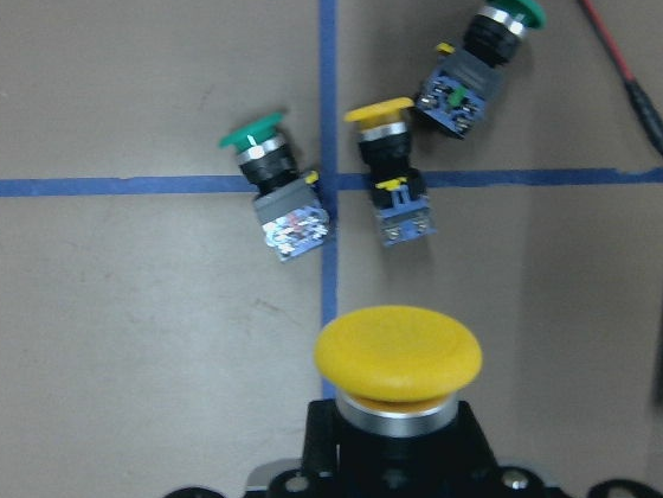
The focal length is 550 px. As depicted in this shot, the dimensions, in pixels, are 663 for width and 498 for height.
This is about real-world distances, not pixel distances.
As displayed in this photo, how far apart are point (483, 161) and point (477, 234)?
1.74 inches

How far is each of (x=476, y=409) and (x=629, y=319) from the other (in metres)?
0.11

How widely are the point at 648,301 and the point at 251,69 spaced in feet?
0.94

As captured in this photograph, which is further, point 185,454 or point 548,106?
point 185,454

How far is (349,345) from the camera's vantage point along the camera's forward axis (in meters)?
0.13

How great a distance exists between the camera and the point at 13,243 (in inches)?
12.86

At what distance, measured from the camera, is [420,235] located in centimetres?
30.3

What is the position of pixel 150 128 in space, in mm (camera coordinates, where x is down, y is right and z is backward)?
(-69, -104, -317)

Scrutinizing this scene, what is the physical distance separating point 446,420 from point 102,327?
0.27 meters

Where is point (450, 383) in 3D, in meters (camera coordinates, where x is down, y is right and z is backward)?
(0.030, 0.027, -0.123)

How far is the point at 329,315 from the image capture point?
1.127ft

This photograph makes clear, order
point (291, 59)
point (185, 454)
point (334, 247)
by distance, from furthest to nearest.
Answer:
point (185, 454)
point (334, 247)
point (291, 59)

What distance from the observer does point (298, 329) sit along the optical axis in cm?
34.4

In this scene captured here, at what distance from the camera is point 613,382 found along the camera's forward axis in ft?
1.18

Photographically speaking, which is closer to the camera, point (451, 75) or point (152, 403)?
point (451, 75)

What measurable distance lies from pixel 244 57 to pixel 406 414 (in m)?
0.25

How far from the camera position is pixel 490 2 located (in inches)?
11.38

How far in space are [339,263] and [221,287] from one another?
0.07 meters

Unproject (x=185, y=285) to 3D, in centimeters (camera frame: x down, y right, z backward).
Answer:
(2.2, -8.9, -33.6)

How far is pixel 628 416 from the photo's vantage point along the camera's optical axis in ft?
1.20

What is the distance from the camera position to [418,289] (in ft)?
1.12

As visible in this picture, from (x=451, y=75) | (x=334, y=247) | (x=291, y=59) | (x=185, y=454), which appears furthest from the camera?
(x=185, y=454)

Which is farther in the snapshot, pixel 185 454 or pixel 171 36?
pixel 185 454
